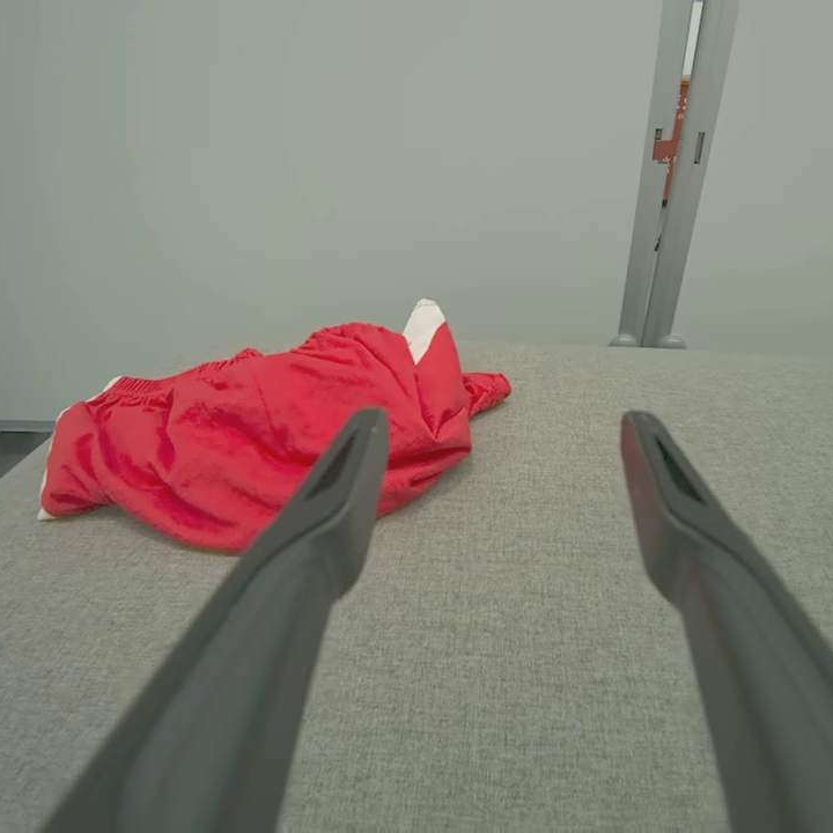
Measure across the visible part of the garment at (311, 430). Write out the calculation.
Real span ≈ 25.5 cm
Endpoints: (40, 499), (507, 381)
Span in the image = √((507 - 40)² + (499 - 381)²) = 482 px
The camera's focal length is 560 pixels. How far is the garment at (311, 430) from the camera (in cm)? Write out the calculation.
Distance = focal length · real span / span in the image = 560 · 25.5 / 482 = 29.6 cm
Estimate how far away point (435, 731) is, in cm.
19.1
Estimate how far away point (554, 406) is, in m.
0.360
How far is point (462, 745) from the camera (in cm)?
18.7
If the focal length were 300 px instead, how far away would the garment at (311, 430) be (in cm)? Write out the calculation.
Distance = focal length · real span / span in the image = 300 · 25.5 / 482 = 15.9 cm
